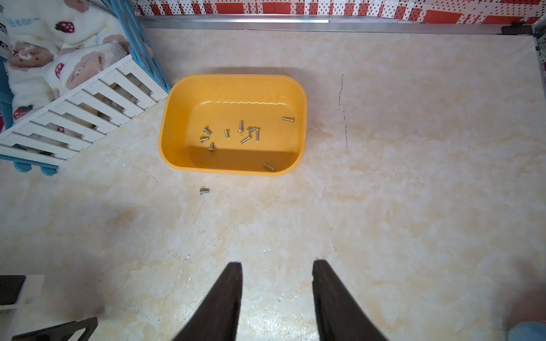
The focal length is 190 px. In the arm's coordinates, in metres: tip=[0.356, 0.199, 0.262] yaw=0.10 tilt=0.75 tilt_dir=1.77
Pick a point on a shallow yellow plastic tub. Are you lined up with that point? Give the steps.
Shallow yellow plastic tub: pixel (177, 124)
Where the gripper would land if lowered vertically: (288, 242)
Error right in the picture ≈ -0.205 m
Error up in the picture ≈ 0.195 m
Picture right, in the arm's axes = (cos(yaw), sin(yaw)) = (cos(0.10), sin(0.10)) = (0.995, 0.100)
Picture up, in the arm's axes = (-sin(yaw), cos(yaw)) = (-0.100, 0.995)
Move = error right · picture right + error up · picture up = -0.205 · (0.995, 0.100) + 0.195 · (-0.100, 0.995) = (-0.223, 0.174) m
Goal = tip + move = (0.356, 0.199) + (-0.223, 0.174) = (0.133, 0.373) m
Length of the move = √((-0.223)² + 0.174²) = 0.283 m
Lined up (within 0.02 m)? 0.283 ≥ 0.02, so no
